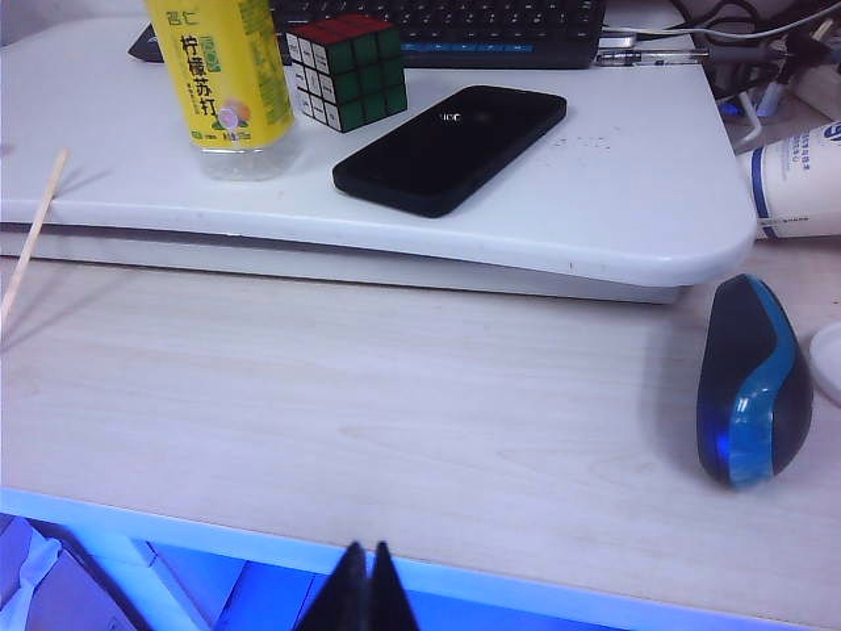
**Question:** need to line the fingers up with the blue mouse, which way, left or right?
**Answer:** right

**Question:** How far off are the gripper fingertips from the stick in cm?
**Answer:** 36.9

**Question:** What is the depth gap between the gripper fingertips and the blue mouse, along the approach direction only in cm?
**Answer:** 11.3

